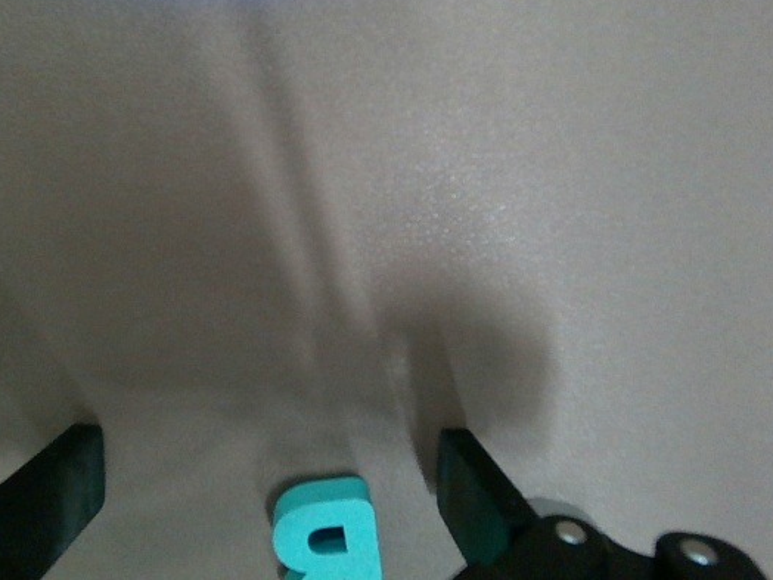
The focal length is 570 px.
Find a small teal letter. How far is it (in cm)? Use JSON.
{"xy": [323, 520], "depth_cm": 13.3}
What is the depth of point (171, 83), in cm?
11.6
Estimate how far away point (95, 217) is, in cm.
12.4
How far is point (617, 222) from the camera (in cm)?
12.4
